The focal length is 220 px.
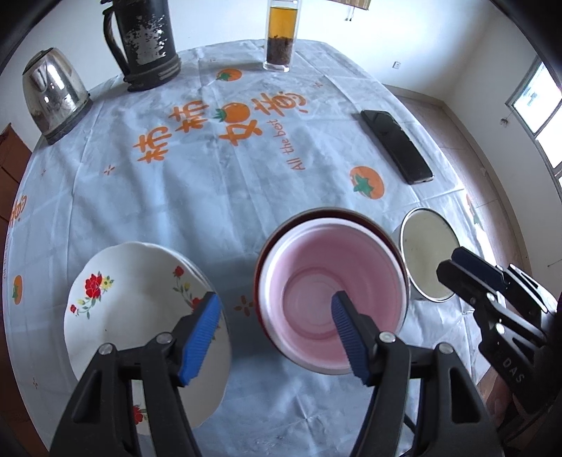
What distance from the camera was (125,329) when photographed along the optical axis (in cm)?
15.9

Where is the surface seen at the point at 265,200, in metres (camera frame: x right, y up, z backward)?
(-0.011, 0.045, -0.236)

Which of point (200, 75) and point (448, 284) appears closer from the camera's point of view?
point (448, 284)

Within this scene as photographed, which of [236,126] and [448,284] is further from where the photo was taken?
[236,126]

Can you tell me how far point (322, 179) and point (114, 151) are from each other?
0.319 meters

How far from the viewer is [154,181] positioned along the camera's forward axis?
0.233 meters

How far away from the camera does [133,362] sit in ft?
0.199

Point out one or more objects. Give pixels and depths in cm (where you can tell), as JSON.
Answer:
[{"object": "pink bowl", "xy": [317, 291], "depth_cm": 18.3}, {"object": "black flask", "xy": [148, 45]}, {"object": "glass tea bottle", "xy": [281, 39]}, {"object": "black phone", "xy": [397, 150], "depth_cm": 28.4}, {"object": "white enamel bowl", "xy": [425, 261], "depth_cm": 22.8}, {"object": "steel kettle", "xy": [53, 95]}]

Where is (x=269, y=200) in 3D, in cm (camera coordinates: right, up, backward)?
(-0.6, 4.4, -23.7)

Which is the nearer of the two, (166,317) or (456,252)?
(456,252)

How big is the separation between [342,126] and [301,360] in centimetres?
32.4

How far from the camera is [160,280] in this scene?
167 mm

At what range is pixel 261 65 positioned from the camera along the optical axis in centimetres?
35.8

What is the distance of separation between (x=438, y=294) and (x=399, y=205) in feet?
0.424

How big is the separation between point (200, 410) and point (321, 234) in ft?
0.577

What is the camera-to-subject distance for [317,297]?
0.597ft

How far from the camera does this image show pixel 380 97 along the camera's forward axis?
354 millimetres

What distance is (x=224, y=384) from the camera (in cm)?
13.2
